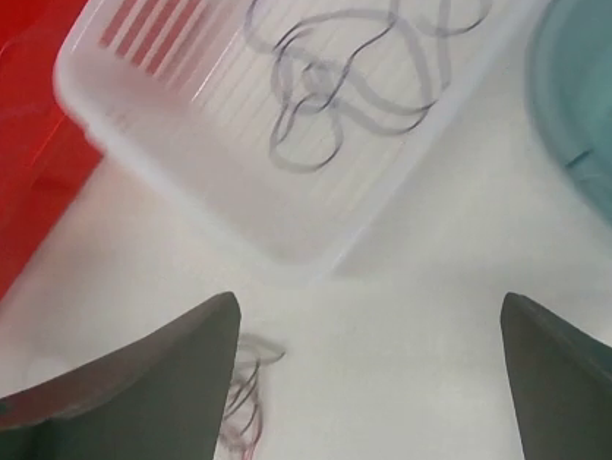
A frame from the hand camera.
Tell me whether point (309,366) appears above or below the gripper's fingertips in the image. below
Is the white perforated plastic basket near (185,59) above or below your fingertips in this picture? above
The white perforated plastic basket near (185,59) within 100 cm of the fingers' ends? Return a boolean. true
